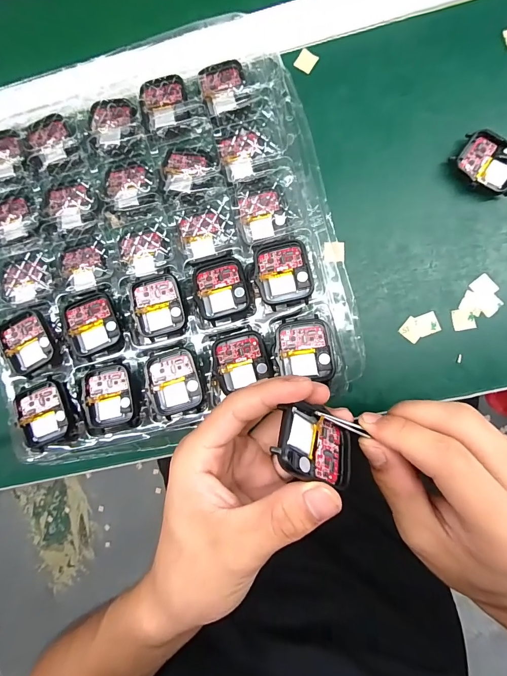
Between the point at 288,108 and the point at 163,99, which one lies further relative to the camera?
the point at 163,99

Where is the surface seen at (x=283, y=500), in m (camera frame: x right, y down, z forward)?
(0.014, 0.075, 0.157)

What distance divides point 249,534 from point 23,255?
0.837ft

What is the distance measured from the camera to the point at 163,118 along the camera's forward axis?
244 mm

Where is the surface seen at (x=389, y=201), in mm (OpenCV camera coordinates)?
(104, -106, 244)

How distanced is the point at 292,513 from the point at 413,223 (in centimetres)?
21.7

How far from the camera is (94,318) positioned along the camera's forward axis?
23.9cm

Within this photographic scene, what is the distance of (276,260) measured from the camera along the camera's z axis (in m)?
0.23

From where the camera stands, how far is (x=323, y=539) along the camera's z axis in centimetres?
34.9

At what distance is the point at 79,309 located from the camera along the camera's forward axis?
23.9 centimetres

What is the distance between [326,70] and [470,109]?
0.12 metres

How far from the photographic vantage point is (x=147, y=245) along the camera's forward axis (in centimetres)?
24.2

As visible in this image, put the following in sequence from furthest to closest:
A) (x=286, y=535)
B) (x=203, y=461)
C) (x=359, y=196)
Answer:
(x=359, y=196), (x=203, y=461), (x=286, y=535)

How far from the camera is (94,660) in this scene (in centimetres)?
22.6

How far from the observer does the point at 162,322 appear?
0.781 ft

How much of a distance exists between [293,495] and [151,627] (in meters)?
0.12

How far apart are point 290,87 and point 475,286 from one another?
0.657ft

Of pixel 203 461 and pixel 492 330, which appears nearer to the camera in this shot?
pixel 203 461

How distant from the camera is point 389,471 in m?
0.18

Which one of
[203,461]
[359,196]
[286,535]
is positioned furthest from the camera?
[359,196]

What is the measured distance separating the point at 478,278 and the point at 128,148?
0.29 meters

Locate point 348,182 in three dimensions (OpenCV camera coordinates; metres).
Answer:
(0.073, -0.122, 0.244)

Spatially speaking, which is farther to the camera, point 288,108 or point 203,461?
point 288,108
